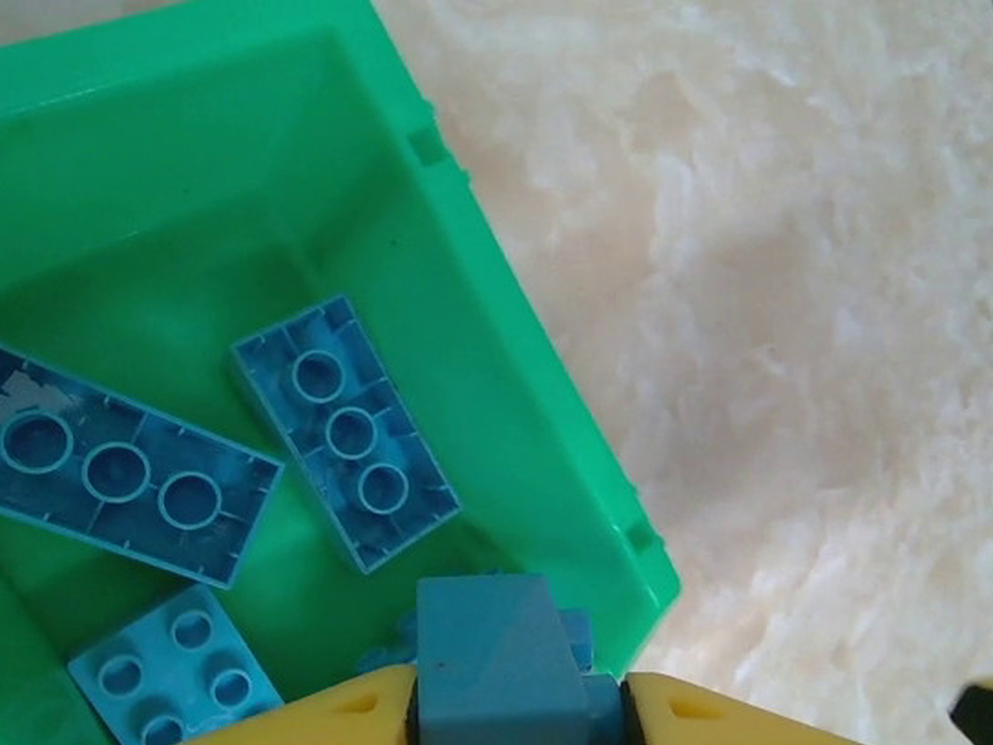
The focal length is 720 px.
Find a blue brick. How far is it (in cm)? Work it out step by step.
Location: (52, 451)
Endpoints: (76, 535), (132, 402)
Size in pixels = √((132 − 76)² + (535 − 402)²) = 144 px
Physical size ≈ 3.0 cm
Distance = focal length × physical size / size in pixels = 720 × 3.0 / 144 = 15.0 cm
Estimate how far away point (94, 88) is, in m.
0.108
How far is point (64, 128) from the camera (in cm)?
11.2
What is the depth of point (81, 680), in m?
0.149
